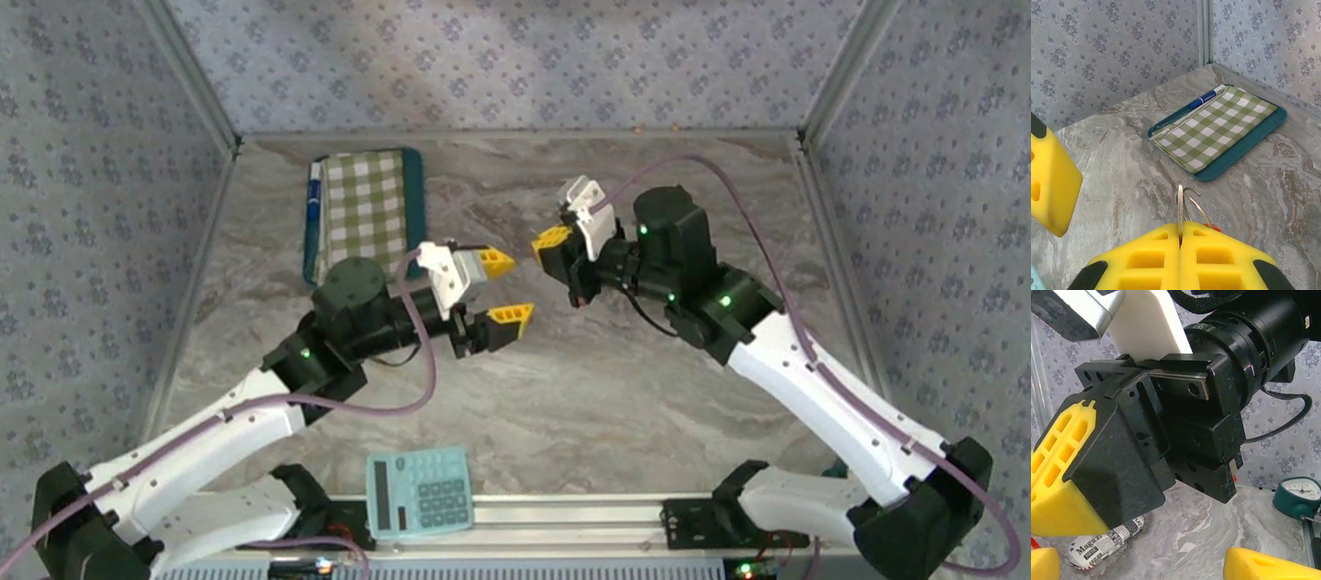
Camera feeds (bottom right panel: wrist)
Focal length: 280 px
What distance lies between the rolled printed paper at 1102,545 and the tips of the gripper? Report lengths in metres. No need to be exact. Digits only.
0.41
